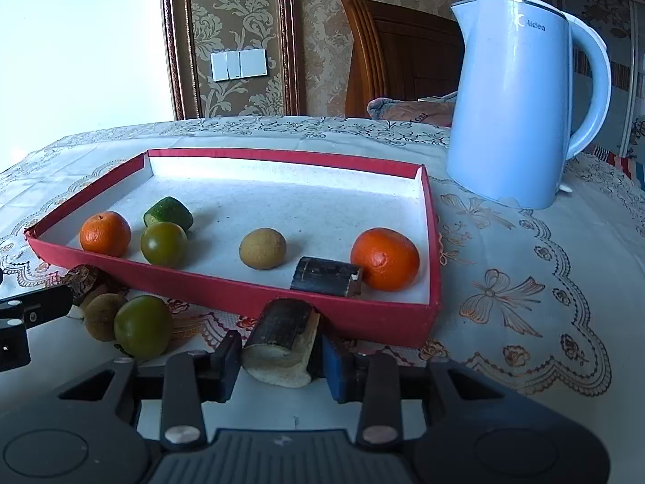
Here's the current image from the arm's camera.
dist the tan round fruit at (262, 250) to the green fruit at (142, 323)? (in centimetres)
8.9 centimetres
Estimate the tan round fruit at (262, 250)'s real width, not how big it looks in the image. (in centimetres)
3.0 centimetres
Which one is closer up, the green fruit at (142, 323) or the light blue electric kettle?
The green fruit
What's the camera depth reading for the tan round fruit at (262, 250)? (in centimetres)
21.4 centimetres
